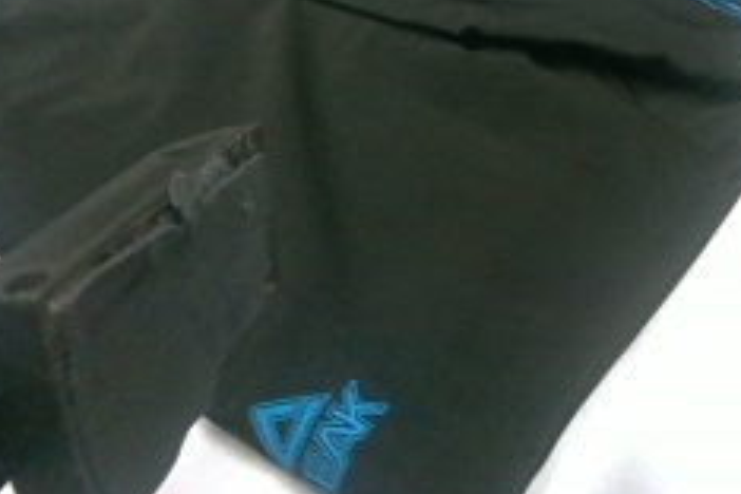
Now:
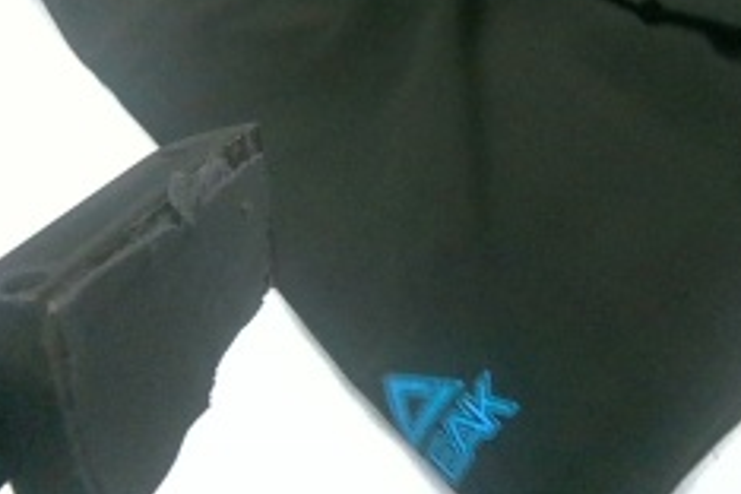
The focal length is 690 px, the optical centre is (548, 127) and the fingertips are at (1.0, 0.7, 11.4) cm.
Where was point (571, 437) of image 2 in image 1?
[443, 422]
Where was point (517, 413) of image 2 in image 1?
[387, 411]
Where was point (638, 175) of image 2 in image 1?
[479, 183]
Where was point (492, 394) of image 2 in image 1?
[360, 399]
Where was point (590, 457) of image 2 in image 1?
[464, 436]
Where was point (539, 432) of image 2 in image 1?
[411, 424]
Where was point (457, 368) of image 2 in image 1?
[324, 384]
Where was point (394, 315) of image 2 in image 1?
[253, 349]
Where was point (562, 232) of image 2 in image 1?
[413, 244]
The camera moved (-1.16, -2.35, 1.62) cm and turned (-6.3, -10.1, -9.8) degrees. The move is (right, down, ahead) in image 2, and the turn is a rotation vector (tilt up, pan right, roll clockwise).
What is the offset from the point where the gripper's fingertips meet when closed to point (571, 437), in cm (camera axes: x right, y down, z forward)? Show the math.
In image 1: (443, 422)
Lens distortion: small
Corrected for the turn = (443, 422) rotated by (6.3, 10.1, 9.8) degrees = (527, 322)
Disparity in y = 322 − 437 = -115 px
Pixels from centre = 322 − 127 = 195 px
Depth = (focal length × move down − pixels from centre × move ahead) ÷ disparity = (690 × (-2.35) − 195 × 1.62) ÷ (-115) = (-1621.5 − 315.9) ÷ (-115) = -1937.4 ÷ (-115) = 16.8 cm
Right of the camera = (x − centre x) × depth ÷ focal length = (571 − 548) × 16.8 ÷ 690 = 0.6 cm
Down from the camera = (y − centre y) × depth ÷ focal length = (437 − 127) × 16.8 ÷ 690 = 7.5 cm
From the fingertips = (right, down, depth) − fingertips = (0.6, 7.5, 16.8) − (1.0, 0.7, 11.4) = (-0.4, 6.8, 5.4) cm
Between the fingers? no
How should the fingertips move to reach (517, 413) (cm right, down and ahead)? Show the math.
In image 1: (387, 411)
Lens distortion: small
Corrected for the turn = (387, 411) rotated by (6.3, 10.1, 9.8) degrees = (478, 300)
Disparity in y = 300 − 413 = -113 px
Pixels from centre = 300 − 127 = 173 px
Depth = (focal length × move down − pixels from centre × move ahead) ÷ disparity = (690 × (-2.35) − 173 × 1.62) ÷ (-113) = (-1621.5 − 280.26) ÷ (-113) = -1901.76 ÷ (-113) = 16.8 cm
Right of the camera = (x − centre x) × depth ÷ focal length = (517 − 548) × 16.8 ÷ 690 = -0.8 cm
Down from the camera = (y − centre y) × depth ÷ focal length = (413 − 127) × 16.8 ÷ 690 = 7.0 cm
From the fingertips = (right, down, depth) − fingertips = (-0.8, 7.0, 16.8) − (1.0, 0.7, 11.4) = (-1.8, 6.3, 5.4) cm
Between the fingers? no
